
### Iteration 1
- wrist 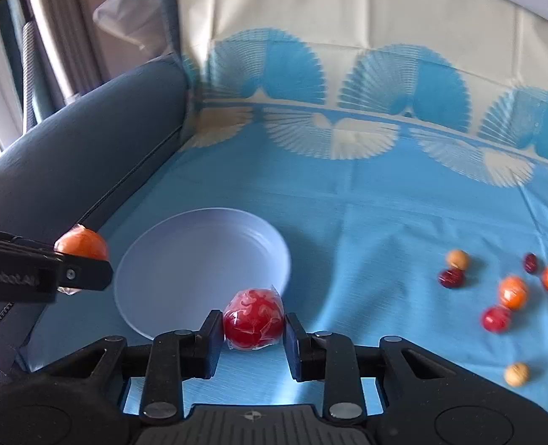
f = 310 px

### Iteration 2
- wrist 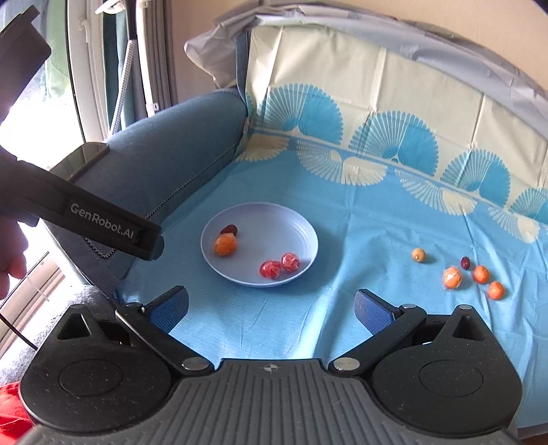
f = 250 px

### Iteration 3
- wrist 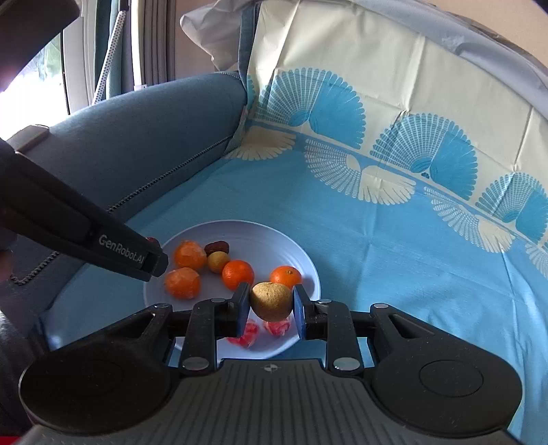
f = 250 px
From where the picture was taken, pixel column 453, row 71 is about 0.375 m away.
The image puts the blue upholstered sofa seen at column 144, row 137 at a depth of 0.344 m.
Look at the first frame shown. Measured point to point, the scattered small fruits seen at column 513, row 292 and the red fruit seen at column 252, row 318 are 0.309 m apart.
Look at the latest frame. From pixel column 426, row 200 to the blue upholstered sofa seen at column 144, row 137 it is 0.560 m.
